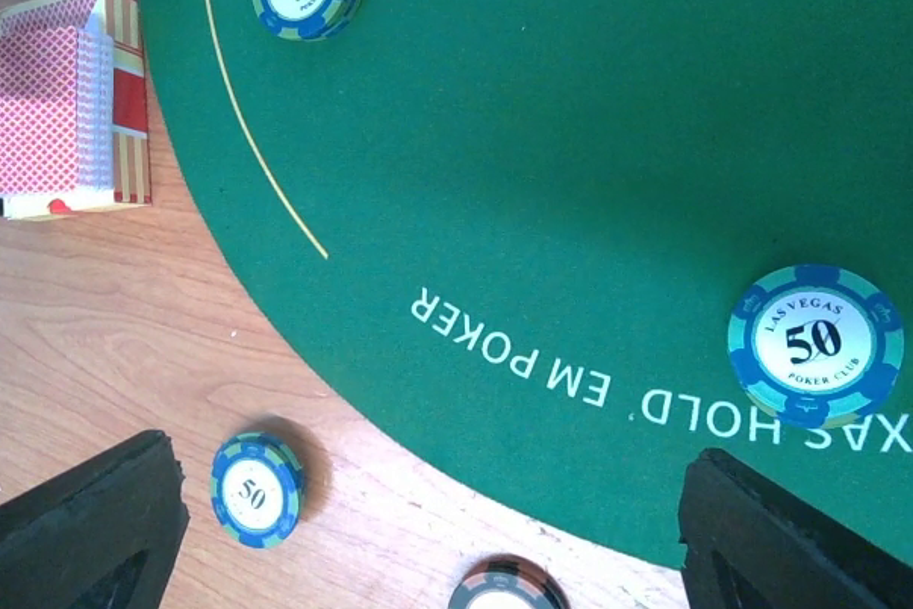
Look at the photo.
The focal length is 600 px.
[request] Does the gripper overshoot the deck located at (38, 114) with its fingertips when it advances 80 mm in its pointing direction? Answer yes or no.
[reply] No
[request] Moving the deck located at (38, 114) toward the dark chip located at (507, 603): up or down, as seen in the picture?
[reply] Down
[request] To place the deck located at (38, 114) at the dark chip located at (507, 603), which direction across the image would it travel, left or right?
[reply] Right
